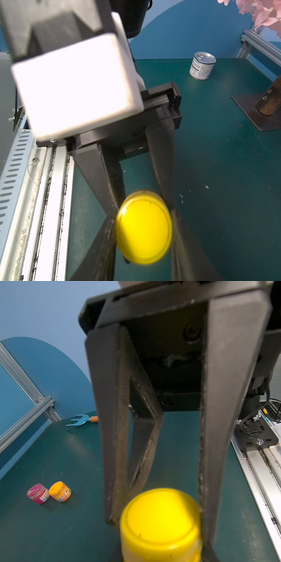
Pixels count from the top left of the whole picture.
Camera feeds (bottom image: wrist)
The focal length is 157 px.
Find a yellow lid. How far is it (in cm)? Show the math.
Position in the image: (158, 514)
Edges: (119, 525), (200, 525)
Span in the image = 200 − 119 = 81 px
Physical span ≈ 3.4 cm
Distance = focal length × physical span ÷ span in the image = 157 × 3.4 ÷ 81 = 6.6 cm
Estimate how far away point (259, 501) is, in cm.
24.7
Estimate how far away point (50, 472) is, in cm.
43.7
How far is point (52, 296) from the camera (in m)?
0.466
